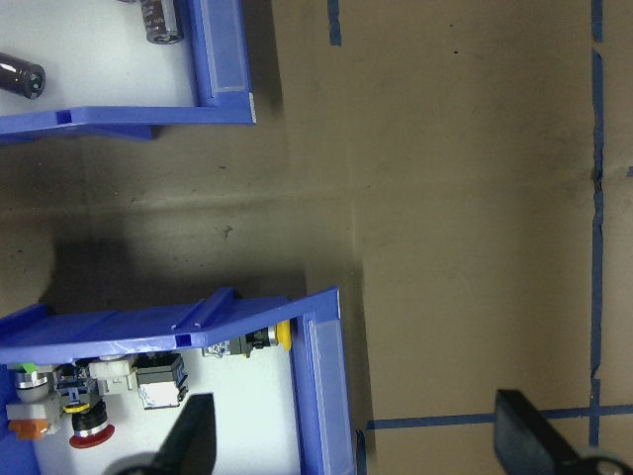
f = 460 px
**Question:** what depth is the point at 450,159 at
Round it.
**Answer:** 43 cm.

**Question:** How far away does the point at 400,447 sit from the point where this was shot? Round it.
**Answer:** 47 cm.

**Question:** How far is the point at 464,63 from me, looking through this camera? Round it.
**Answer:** 42 cm.

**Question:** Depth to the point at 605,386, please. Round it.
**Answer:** 46 cm.

